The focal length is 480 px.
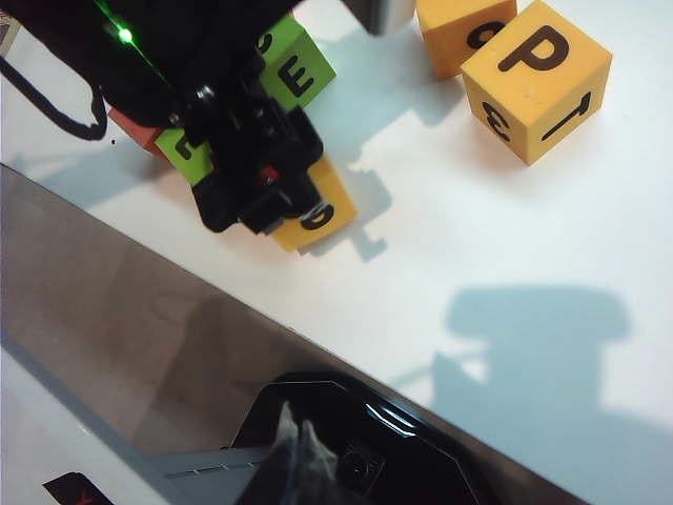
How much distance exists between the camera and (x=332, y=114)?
333mm

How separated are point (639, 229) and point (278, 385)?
3.053ft

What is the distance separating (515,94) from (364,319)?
0.490 ft

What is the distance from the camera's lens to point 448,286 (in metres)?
0.277

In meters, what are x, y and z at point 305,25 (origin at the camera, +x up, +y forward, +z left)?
(0.168, 0.358, 0.028)

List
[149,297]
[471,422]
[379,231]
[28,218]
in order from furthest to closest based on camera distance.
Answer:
[28,218] → [149,297] → [379,231] → [471,422]

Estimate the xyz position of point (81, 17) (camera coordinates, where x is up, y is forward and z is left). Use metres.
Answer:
(0.074, 0.152, 0.083)

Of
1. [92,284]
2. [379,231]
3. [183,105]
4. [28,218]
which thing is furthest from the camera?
[28,218]

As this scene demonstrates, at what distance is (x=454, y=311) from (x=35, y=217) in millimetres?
1772

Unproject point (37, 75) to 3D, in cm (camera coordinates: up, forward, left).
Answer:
(17.2, 46.9, 29.9)

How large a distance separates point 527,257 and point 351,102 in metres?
0.156

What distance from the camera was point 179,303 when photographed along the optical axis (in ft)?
4.365

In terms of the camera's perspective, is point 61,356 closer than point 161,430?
No

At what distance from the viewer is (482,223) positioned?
27.8cm

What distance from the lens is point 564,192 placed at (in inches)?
10.43

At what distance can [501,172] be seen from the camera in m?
0.280

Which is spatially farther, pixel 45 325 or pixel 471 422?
pixel 45 325

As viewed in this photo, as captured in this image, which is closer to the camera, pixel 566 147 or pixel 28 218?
pixel 566 147

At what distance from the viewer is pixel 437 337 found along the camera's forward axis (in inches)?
10.74

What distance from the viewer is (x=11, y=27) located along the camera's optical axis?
1.607 feet

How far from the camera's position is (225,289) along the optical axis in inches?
13.15

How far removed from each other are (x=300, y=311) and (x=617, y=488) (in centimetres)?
19.2

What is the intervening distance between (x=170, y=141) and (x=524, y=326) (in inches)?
9.71
